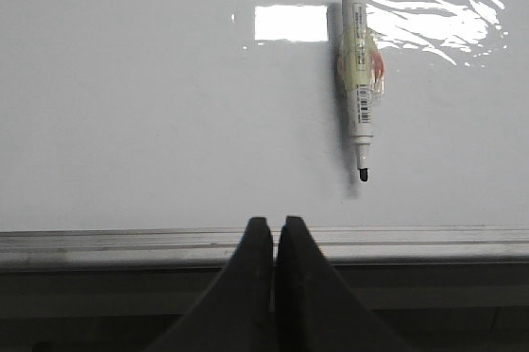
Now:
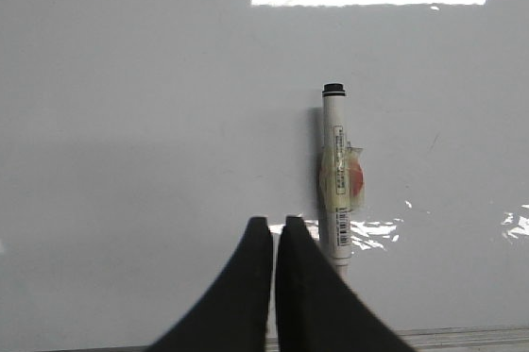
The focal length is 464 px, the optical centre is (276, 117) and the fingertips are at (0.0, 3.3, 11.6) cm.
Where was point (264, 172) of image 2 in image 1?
[279, 60]
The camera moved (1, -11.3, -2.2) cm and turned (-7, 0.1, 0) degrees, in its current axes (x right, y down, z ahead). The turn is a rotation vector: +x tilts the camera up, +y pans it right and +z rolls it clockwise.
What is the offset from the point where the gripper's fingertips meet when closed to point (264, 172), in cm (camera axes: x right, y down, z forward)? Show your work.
Same point in image 1: (279, 60)
Lens distortion: small
With the camera's turn undone = (279, 60) rotated by (7, -0.1, 0) degrees = (278, 1)
Shift in y = 1 - 172 = -171 px
Pixels from centre = 1 - 117 = -116 px
Depth = (focal length * move down - pixels from centre * move ahead) / shift = (464 * (-11.3) - (-116) * (-2.2)) / (-171) = (-5243.2 - 255.2) / (-171) = -5498.4 / (-171) = 32.2 cm
Right of the camera = (x - centre x) * depth / focal length = (264 - 276) * 32.2 / 464 = -0.8 cm
Down from the camera = (y - centre y) * depth / focal length = (172 - 117) * 32.2 / 464 = 3.8 cm
From the fingertips = (right, down, depth) - fingertips = (-0.8, 3.8, 32.2) - (0.0, 3.3, 11.6) = (-0.8, 0.5, 20.6) cm
Would the fingertips close on that exact spot? no
